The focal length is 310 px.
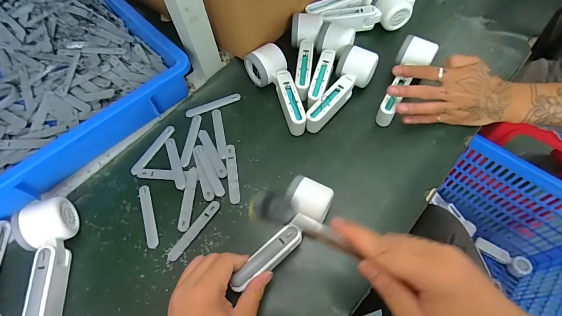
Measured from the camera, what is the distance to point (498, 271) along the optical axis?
1.04m

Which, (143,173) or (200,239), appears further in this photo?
(143,173)

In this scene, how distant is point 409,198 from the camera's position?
16.97 inches

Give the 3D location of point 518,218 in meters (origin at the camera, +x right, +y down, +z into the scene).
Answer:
(0.723, 0.184, 0.946)

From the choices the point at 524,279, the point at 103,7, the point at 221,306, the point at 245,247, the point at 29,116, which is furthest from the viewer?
the point at 524,279

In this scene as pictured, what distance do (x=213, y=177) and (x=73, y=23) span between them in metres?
0.41

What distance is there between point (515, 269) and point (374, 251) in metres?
1.06

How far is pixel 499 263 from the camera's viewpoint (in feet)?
3.42

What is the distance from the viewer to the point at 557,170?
3.922ft

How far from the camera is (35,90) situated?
0.55 meters

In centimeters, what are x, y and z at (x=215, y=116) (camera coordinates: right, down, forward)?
(-11.0, -7.0, 51.9)

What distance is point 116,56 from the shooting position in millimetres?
547

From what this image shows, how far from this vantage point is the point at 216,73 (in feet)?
1.83

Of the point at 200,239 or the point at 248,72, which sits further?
the point at 248,72

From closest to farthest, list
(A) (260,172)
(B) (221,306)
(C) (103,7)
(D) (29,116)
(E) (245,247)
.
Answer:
(B) (221,306), (E) (245,247), (A) (260,172), (D) (29,116), (C) (103,7)

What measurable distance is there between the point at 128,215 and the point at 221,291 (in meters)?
0.22

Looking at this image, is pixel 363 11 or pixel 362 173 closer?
pixel 362 173

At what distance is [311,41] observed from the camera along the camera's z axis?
0.54m

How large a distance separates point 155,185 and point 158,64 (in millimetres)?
222

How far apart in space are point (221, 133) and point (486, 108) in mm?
403

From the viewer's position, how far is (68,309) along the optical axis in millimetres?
399

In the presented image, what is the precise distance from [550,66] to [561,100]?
0.41 meters

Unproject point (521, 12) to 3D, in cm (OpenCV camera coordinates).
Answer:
(48.1, -29.1, 62.1)
